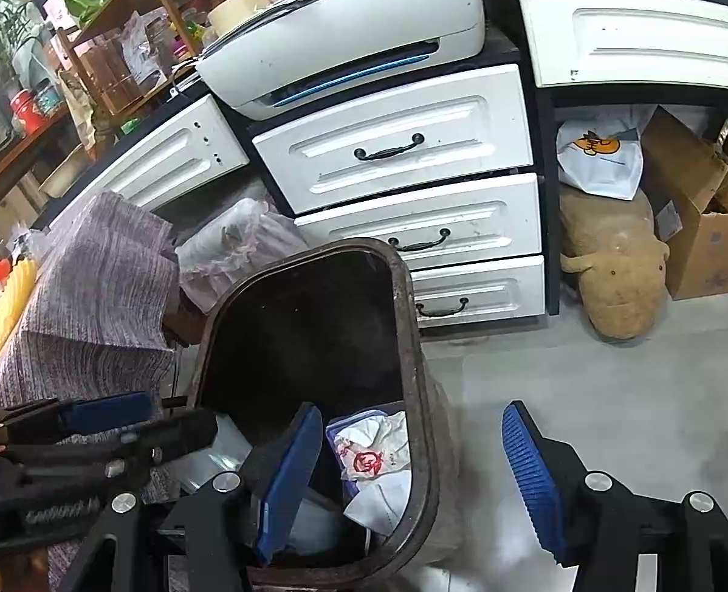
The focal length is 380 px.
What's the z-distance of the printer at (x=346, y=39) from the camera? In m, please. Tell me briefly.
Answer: The camera sees the printer at (x=346, y=39) at a depth of 0.398 meters.
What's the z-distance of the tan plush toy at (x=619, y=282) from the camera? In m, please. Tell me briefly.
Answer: The camera sees the tan plush toy at (x=619, y=282) at a depth of 0.590 meters.
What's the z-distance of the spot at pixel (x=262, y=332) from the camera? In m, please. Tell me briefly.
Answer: The camera sees the spot at pixel (x=262, y=332) at a depth of 0.416 meters.
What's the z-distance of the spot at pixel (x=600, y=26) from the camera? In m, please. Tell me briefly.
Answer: The camera sees the spot at pixel (x=600, y=26) at a depth of 0.323 meters.
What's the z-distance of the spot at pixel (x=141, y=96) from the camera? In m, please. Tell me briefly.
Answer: The camera sees the spot at pixel (x=141, y=96) at a depth of 0.744 meters.
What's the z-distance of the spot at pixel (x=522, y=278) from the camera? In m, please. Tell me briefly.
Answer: The camera sees the spot at pixel (x=522, y=278) at a depth of 0.676 meters.
